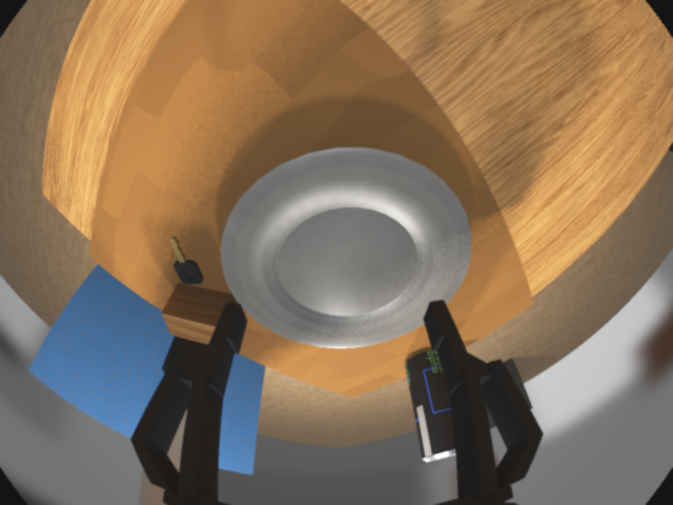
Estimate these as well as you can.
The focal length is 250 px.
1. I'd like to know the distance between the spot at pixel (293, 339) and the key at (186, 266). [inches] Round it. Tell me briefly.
Approximately 5 in.
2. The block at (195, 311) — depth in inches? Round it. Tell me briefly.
About 7 in from the camera.
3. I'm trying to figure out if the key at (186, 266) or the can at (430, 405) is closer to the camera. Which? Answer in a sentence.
The closer one is the key.
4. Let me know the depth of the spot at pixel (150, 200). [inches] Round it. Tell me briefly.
Roughly 6 in from the viewpoint.
